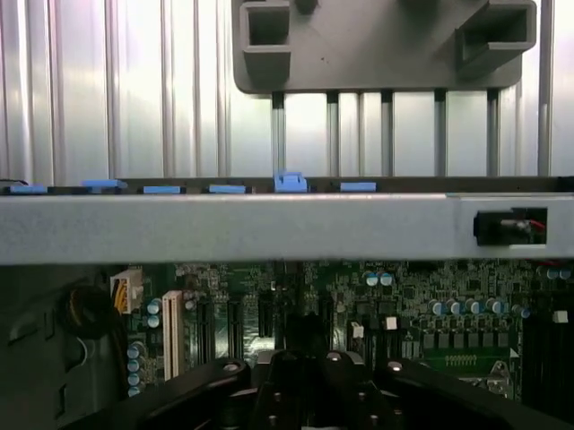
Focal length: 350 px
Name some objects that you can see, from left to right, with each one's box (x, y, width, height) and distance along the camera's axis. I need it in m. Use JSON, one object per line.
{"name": "green motherboard", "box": [124, 260, 446, 140], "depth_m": 0.243}
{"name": "gray plastic bracket", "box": [231, 0, 305, 94], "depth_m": 0.247}

